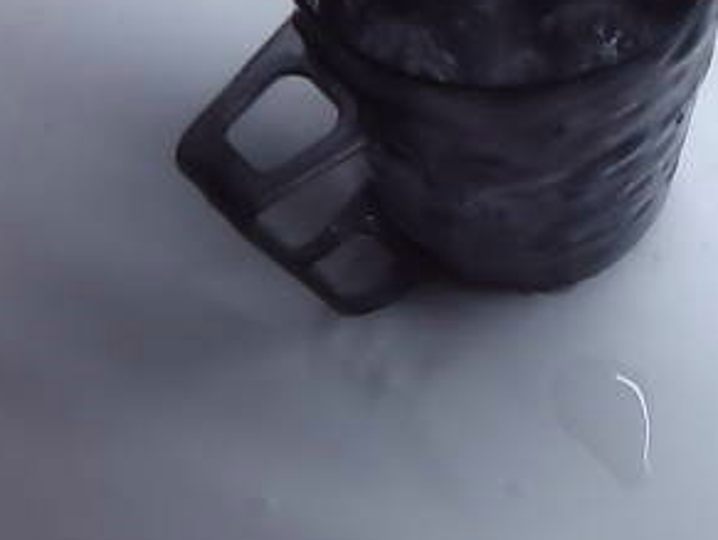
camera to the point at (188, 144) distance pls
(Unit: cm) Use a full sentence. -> The point at (188, 144) is at a depth of 18.4 cm.
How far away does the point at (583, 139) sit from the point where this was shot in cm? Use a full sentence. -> Relative to the camera, the point at (583, 139) sits at a depth of 17.8 cm.
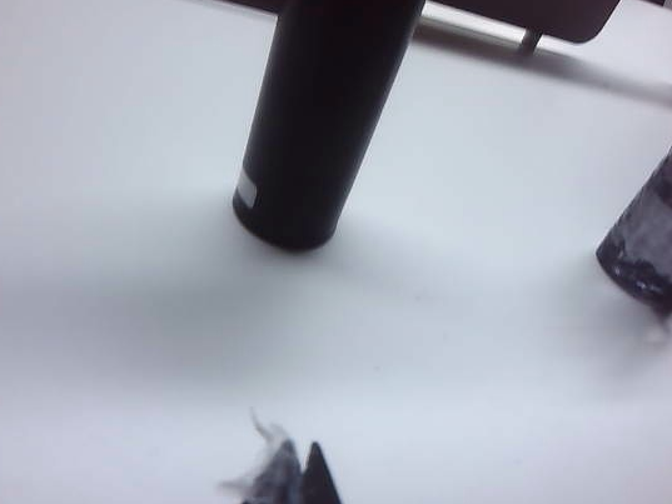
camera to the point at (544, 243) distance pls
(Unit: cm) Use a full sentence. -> The point at (544, 243) is at a depth of 42.4 cm.
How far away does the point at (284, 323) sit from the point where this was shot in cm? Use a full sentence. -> Relative to the camera, the point at (284, 323) sits at a depth of 28.4 cm.
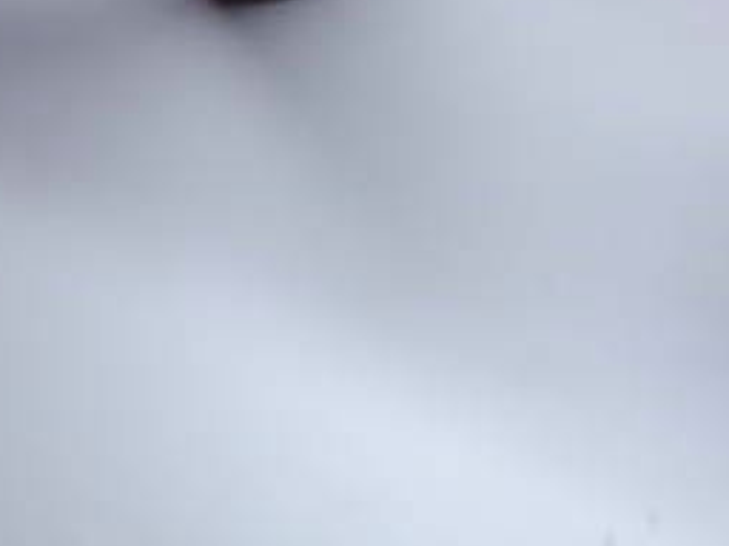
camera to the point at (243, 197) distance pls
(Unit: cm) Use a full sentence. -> The point at (243, 197) is at a depth of 32.2 cm.
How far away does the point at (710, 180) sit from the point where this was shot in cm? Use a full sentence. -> Relative to the camera, the point at (710, 180) sits at a depth of 27.6 cm.
